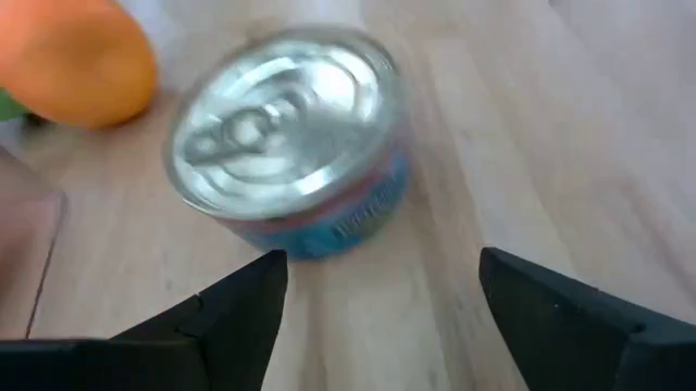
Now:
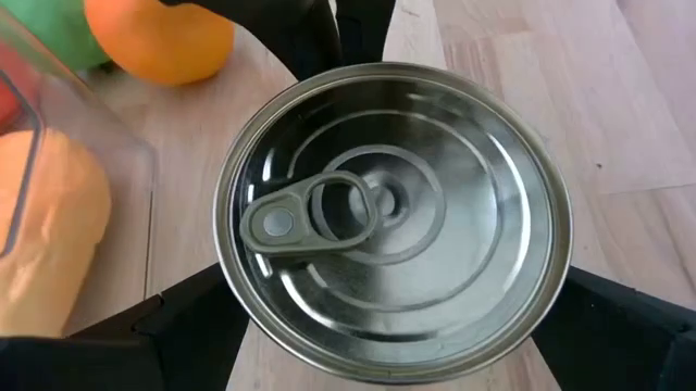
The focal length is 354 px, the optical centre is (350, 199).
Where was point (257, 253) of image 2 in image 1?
moved
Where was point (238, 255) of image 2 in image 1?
moved
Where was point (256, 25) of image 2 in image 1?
moved
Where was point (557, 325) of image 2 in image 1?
on the gripper
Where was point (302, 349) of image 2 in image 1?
moved
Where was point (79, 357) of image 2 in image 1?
on the gripper
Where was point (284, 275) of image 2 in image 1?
moved
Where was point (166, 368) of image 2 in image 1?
on the gripper
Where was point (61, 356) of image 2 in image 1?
on the gripper
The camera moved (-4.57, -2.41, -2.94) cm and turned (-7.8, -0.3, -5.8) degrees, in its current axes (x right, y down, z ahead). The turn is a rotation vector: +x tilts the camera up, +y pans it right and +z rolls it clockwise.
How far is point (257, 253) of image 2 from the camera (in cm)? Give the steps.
In image 1: it moved, so can't triangulate
Estimated depth ≈ 8.4 cm
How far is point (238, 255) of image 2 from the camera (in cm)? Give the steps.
In image 1: it moved, so can't triangulate
Estimated depth ≈ 8.3 cm
